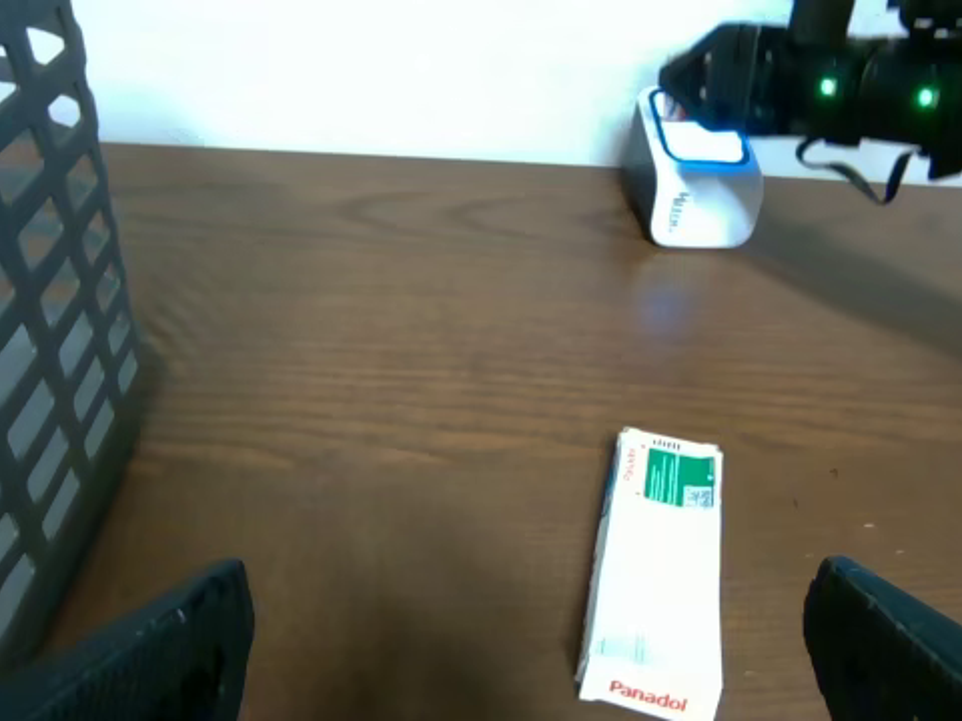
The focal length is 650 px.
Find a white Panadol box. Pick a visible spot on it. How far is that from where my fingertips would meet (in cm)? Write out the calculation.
Where the fingertips would meet: at (523, 592), depth ≈ 9.5 cm
White Panadol box: at (652, 639), depth ≈ 25.5 cm
Ahead = object depth - fingertip depth = 25.5 - 9.5 = 16.0 cm
Right of the fingertips ≈ 4.9 cm
Down from the fingertips ≈ 7.5 cm
Straight-line distance = √(ahead² + right² + down²) = √(16.0² + 4.9² + 7.5²) = 18.3 cm
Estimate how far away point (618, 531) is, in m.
0.291
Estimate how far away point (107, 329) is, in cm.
26.6
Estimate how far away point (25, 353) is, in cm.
20.9
